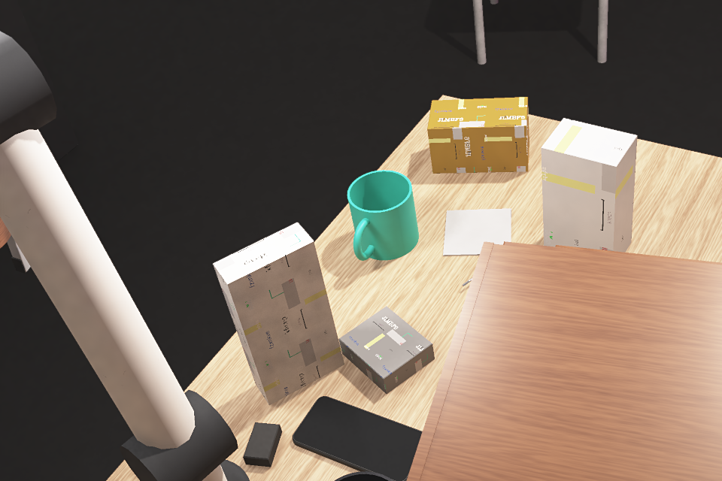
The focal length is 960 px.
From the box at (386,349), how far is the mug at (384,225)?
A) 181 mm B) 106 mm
A)
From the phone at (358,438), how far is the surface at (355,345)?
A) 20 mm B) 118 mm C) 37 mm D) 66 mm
B)
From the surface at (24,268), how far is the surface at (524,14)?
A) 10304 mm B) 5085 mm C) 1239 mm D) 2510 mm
D)
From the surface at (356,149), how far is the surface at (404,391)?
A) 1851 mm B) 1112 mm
A)
